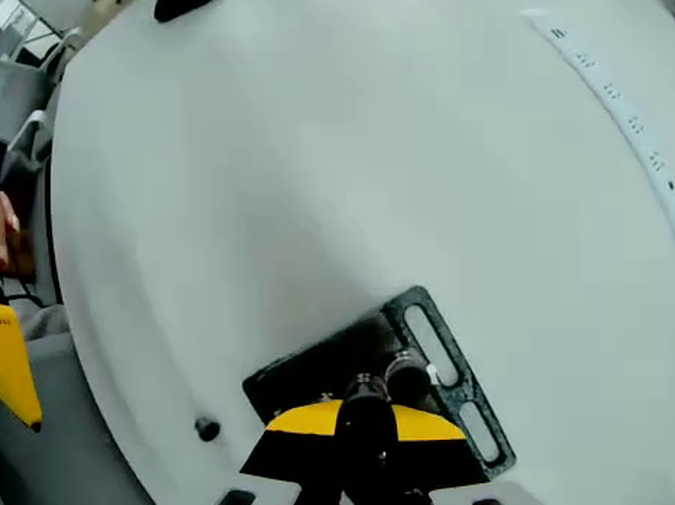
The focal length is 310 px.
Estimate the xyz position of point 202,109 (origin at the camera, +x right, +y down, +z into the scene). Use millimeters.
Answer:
(-120, -125, 231)

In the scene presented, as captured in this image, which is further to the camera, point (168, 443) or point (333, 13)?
point (333, 13)

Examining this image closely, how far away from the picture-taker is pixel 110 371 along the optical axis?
208 mm

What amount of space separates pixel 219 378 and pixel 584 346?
0.873 ft

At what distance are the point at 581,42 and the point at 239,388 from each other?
0.470 m

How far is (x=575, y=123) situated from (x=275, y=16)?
30.0cm

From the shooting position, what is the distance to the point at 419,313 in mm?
183

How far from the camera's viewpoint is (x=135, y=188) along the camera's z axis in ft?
0.750

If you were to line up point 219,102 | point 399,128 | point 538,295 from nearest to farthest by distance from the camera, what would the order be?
point 538,295, point 399,128, point 219,102

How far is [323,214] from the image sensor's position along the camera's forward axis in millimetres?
201

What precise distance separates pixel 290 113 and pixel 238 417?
0.227m

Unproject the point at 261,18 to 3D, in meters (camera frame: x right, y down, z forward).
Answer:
(-0.083, -0.242, 0.243)

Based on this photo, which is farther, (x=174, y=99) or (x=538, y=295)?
(x=174, y=99)

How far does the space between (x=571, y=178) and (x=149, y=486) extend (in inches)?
18.07

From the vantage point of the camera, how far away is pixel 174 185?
0.222m

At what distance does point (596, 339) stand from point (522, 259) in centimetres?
9.2

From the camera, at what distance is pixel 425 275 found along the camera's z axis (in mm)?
187

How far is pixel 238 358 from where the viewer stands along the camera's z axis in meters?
0.195

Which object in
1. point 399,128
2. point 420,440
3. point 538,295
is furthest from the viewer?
point 399,128

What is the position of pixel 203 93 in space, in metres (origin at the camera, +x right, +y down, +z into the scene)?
(-0.123, -0.144, 0.234)

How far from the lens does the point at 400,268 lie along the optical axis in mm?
190

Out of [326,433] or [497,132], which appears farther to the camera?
[497,132]

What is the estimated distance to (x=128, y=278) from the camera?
21.7 cm
